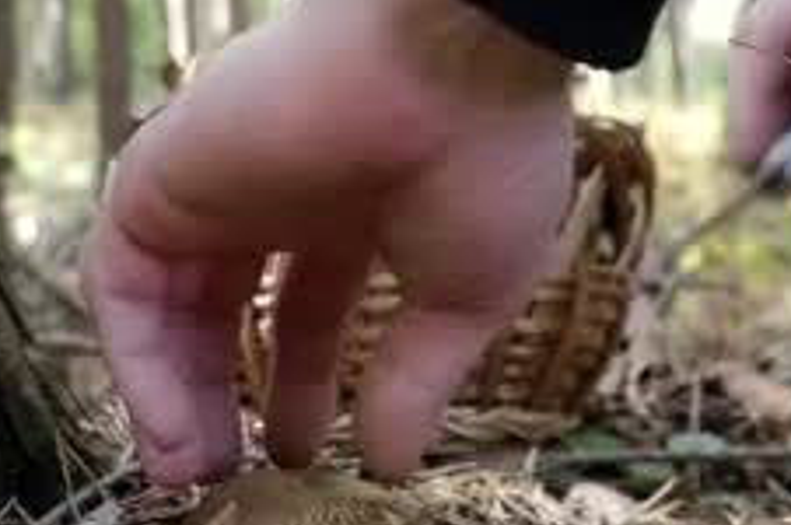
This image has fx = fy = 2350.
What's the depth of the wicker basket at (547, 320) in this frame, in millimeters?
Around 1469 mm
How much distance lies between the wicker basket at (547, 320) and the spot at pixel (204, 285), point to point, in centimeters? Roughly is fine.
Around 51 cm
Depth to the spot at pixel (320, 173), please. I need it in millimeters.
Around 863 mm
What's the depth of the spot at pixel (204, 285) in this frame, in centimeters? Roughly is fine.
Around 98 cm
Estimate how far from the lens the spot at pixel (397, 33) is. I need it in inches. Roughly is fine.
Around 33 in
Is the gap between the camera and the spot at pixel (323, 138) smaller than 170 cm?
Yes
